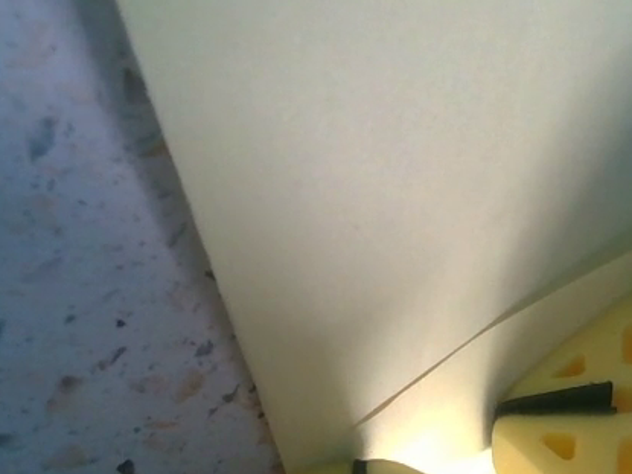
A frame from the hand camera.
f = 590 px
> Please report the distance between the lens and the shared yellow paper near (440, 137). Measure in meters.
0.075 m.
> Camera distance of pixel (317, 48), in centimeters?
6.2 cm.
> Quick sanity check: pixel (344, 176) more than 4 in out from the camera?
Nope.
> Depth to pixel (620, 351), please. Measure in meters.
0.100 m.
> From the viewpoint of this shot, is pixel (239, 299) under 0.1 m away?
Yep.
